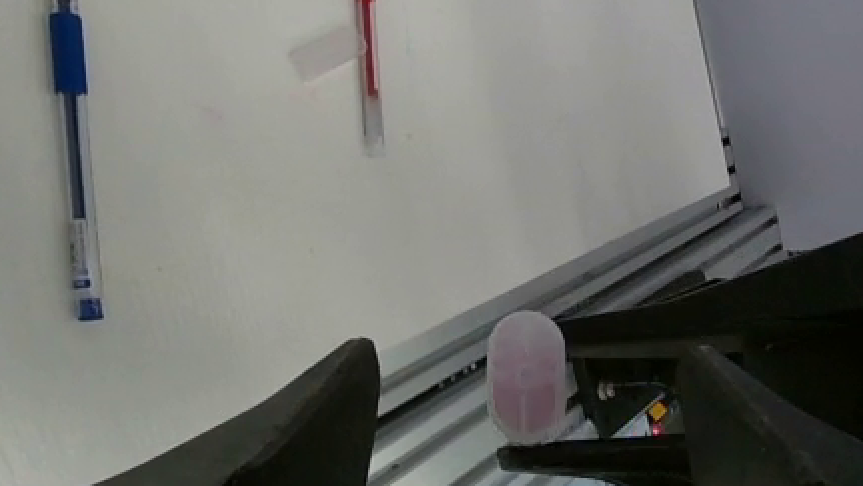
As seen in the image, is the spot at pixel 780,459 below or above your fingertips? below
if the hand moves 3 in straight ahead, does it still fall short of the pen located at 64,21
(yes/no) yes
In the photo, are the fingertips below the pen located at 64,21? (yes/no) yes
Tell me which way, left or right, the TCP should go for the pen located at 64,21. left
